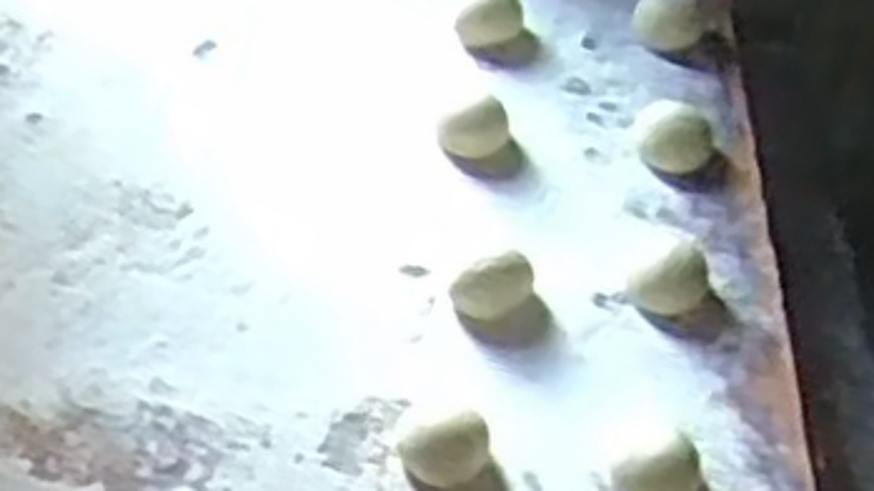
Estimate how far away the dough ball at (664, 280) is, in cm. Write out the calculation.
Opposite edges: (630, 302), (706, 255)
Actual span ≈ 3.5 cm
Span in the image = √((706 − 630)² + (302 − 255)²) = 89 px
Focal length ≈ 1470 px
Depth = focal length × actual span ÷ span in the image = 1470 × 3.5 ÷ 89 = 57.8 cm
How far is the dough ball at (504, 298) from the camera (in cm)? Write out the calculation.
Opposite edges: (485, 254), (515, 347)
Actual span ≈ 3.8 cm
Span in the image = √((515 − 485)² + (347 − 254)²) = 98 px
Depth = focal length × actual span ÷ span in the image = 1470 × 3.8 ÷ 98 = 57.0 cm
